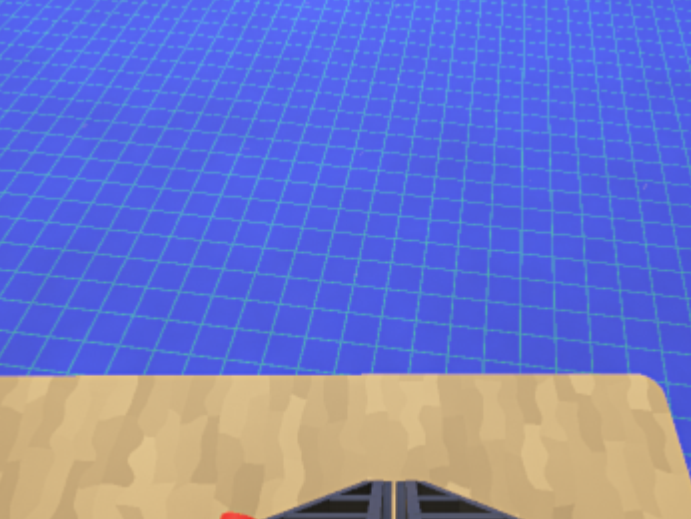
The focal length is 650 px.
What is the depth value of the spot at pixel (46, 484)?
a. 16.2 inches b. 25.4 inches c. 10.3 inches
c.
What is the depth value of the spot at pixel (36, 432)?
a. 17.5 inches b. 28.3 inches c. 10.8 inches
c.
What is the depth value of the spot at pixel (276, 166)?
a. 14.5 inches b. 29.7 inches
a.
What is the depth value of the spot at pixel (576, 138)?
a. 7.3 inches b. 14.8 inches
b.
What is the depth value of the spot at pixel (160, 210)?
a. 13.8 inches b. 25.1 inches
a.
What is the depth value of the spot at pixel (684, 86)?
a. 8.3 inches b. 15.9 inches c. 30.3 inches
b.
